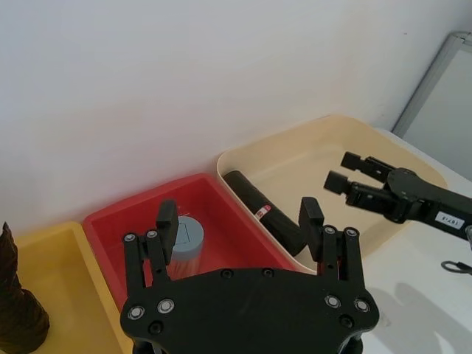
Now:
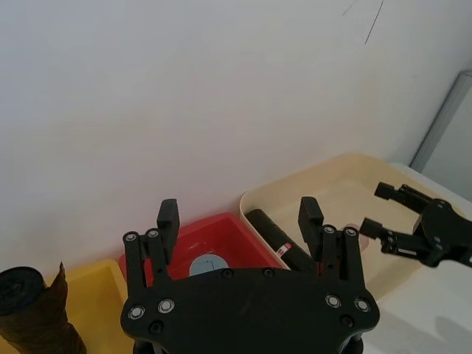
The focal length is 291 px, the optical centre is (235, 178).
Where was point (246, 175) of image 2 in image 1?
[224, 133]
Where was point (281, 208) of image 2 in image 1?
[260, 170]
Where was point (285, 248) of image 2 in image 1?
[264, 210]
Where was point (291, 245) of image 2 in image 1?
[271, 207]
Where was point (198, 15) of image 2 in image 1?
out of view
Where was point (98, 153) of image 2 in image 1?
[48, 99]
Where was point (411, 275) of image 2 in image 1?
[388, 238]
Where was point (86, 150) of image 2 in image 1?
[32, 93]
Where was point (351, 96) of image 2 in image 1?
[338, 51]
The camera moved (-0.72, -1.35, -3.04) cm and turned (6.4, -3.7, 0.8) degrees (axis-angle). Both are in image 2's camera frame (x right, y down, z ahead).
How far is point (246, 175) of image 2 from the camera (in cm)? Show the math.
Same point in image 1: (224, 133)
Lens distortion: small
With the camera's turn undone = (224, 133) rotated by (-6.4, 3.7, -0.8) degrees = (242, 166)
Disparity in y = 166 - 175 = -9 px, too small to triangulate
Depth ≈ 48.0 cm
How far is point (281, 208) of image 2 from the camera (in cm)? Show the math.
Same point in image 1: (260, 170)
Lens distortion: small
With the camera's turn undone = (260, 170) rotated by (-6.4, 3.7, -0.8) degrees = (279, 202)
Disparity in y = 202 - 208 = -6 px, too small to triangulate
Depth ≈ 58.2 cm
